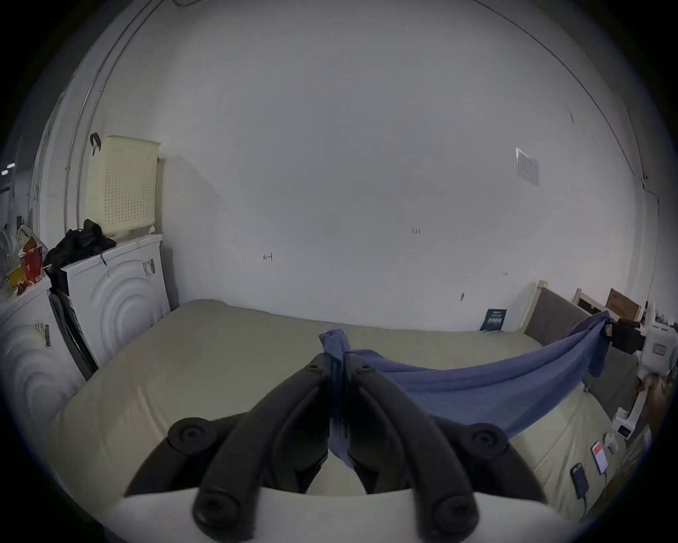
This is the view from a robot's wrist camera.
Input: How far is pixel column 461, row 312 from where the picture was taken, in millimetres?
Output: 935
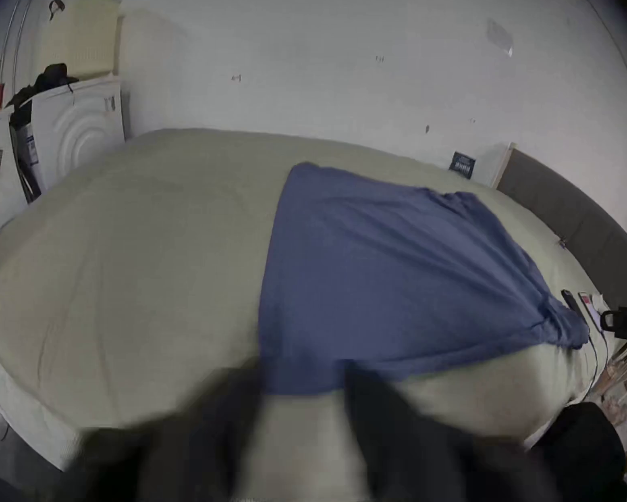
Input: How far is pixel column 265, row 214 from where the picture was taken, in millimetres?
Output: 355
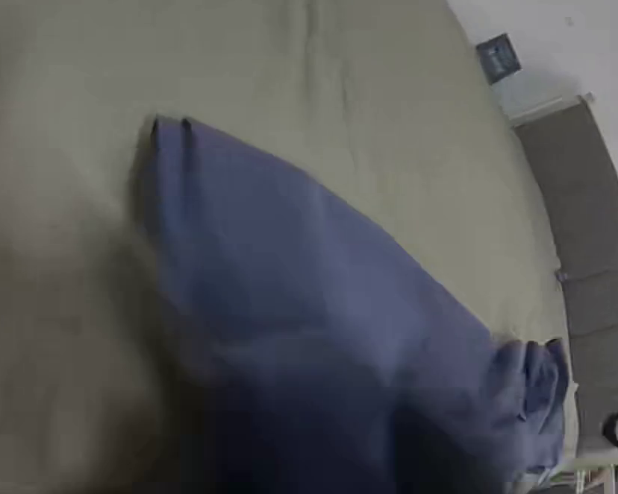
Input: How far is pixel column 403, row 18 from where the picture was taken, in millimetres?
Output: 425
